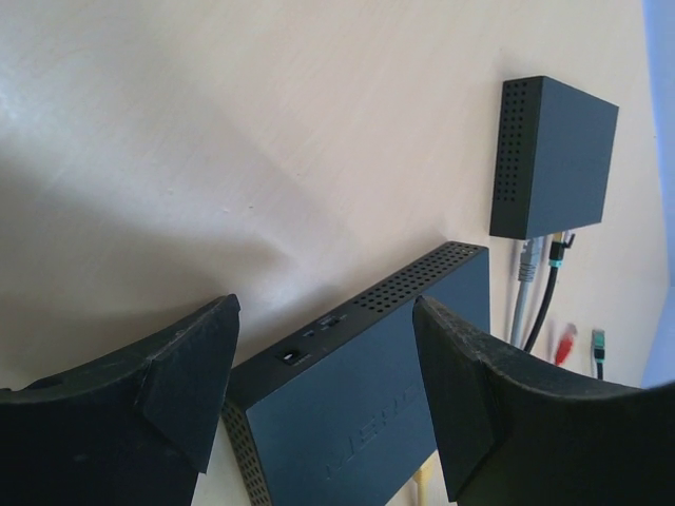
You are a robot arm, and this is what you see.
Prompt: The spot at pixel [589, 386] nearer to the lens than the spot at pixel [187, 119]? Format: JSON
Response: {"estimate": true}

Prompt: Which is nearer to us in this shot, the spot at pixel [546, 318] or the spot at pixel [223, 325]? Format: JSON
Response: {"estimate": "spot at pixel [223, 325]"}

Prompt: How much distance separates the camera from the spot at pixel [319, 31]? (in metres) Format: JSON
Response: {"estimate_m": 0.161}

Prompt: What's the distance to the spot at pixel [215, 417] from the camera position? (in metres) Format: JSON
Response: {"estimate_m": 0.122}

Prompt: Please tell me the depth of the spot at pixel [204, 331] as seen from the camera. (in metres) Format: JSON
Response: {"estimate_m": 0.113}

Prompt: how far the spot at pixel [215, 417] from the spot at pixel [546, 318]
(in metres) Format: JSON
Response: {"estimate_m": 0.350}

